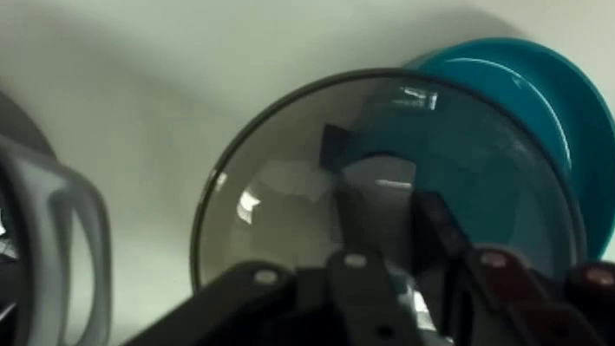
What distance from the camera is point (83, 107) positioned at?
22.1cm

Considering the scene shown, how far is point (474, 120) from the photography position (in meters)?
0.183

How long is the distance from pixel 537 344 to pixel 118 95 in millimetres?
170

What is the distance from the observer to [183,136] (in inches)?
9.15

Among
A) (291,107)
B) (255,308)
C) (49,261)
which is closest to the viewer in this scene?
(255,308)

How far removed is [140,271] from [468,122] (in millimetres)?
131

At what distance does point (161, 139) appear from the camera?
23.0cm

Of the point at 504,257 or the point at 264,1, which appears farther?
the point at 264,1

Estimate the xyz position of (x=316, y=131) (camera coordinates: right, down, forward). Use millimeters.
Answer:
(2, -12, 181)

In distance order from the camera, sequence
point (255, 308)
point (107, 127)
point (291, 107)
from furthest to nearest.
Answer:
point (107, 127) > point (291, 107) > point (255, 308)

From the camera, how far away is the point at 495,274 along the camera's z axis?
12.6 cm

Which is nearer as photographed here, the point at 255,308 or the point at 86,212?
the point at 255,308

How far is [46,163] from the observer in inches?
5.67

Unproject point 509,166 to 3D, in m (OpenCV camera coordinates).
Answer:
(0.057, -0.002, 0.184)

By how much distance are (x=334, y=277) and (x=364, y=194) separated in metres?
0.049

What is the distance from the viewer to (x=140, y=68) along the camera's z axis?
0.736 ft

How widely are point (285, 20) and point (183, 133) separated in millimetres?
57

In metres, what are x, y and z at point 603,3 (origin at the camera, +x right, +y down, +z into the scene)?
(0.124, -0.071, 0.274)

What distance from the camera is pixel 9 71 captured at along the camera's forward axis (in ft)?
0.694

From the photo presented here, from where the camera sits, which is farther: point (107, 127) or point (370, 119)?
point (107, 127)

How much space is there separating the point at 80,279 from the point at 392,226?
3.10 inches

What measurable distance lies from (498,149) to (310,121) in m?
0.054

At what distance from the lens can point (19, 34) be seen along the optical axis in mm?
211
